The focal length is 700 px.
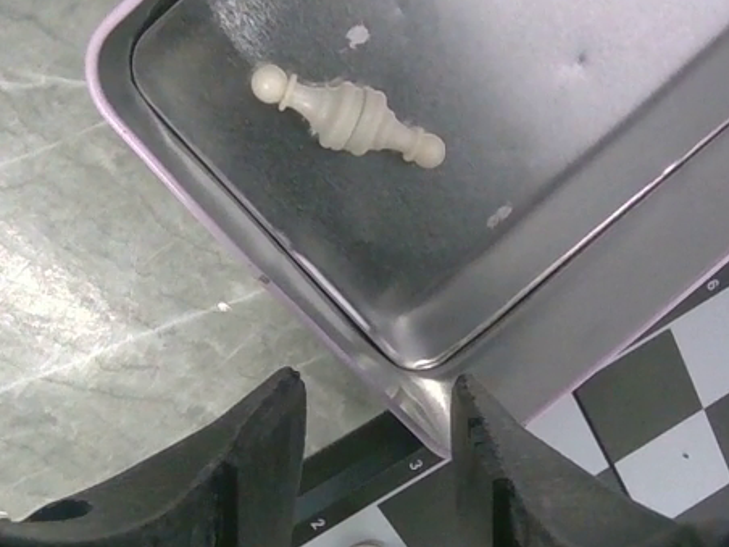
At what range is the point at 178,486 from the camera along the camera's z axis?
0.085 meters

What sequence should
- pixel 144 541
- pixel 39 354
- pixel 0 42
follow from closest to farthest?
1. pixel 144 541
2. pixel 0 42
3. pixel 39 354

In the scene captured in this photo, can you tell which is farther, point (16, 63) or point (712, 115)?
point (712, 115)

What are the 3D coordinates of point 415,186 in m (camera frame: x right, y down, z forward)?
(0.014, -0.023, 0.183)

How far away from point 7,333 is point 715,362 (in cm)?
19.2

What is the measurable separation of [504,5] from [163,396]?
134mm

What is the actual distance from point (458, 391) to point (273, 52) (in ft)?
0.303

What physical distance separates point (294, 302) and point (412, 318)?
3.4cm

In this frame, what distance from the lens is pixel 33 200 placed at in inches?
6.69

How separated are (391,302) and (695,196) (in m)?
0.085

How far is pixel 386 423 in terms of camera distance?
194 mm

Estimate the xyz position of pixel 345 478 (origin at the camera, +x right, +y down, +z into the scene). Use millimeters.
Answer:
(-5, 56, 190)

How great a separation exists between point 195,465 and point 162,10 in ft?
0.365

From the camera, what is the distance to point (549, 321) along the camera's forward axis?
0.593ft

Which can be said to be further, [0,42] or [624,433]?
[624,433]

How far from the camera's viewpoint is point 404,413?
18.2cm

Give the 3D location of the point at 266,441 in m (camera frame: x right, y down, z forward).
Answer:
(-0.014, 0.025, 0.104)

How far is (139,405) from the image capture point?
0.189m

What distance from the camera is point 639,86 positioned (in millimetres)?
184

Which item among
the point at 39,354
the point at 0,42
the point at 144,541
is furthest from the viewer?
the point at 39,354

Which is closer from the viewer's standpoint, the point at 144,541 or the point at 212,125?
the point at 144,541

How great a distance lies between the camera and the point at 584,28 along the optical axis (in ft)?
0.582

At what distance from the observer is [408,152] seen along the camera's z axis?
6.91 inches
